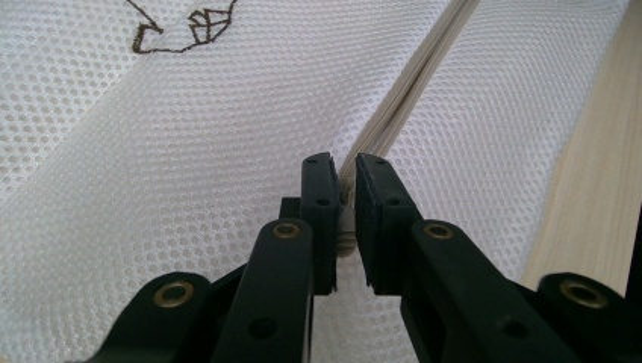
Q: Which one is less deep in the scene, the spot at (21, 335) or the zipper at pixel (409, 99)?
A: The spot at (21, 335)
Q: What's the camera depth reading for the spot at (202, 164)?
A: 5.6 inches
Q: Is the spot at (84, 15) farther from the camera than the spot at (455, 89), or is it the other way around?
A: The spot at (455, 89)
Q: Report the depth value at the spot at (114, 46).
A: 5.6 inches
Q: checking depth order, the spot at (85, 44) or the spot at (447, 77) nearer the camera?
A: The spot at (85, 44)
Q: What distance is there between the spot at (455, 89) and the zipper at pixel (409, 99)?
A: 1.1 inches
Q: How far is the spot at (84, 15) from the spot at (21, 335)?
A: 5.0 inches
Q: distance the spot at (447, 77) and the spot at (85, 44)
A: 6.6 inches
